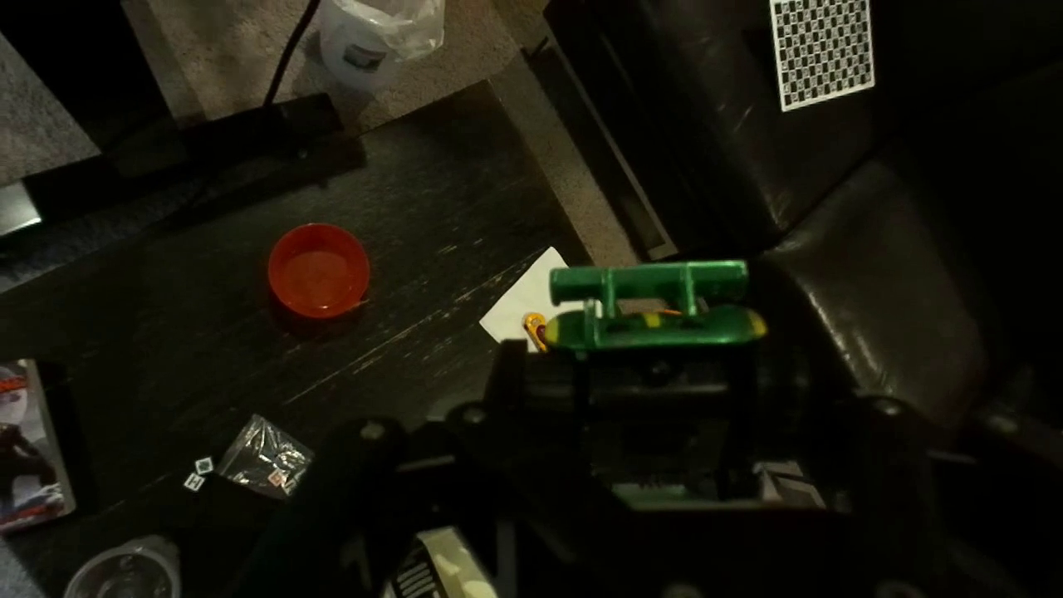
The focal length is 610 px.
Q: What's the minimum gripper opening that fits around the red-orange bowl at pixel (318, 271)?
(1) 0.08 metres
(2) 0.13 metres
A: (2) 0.13 metres
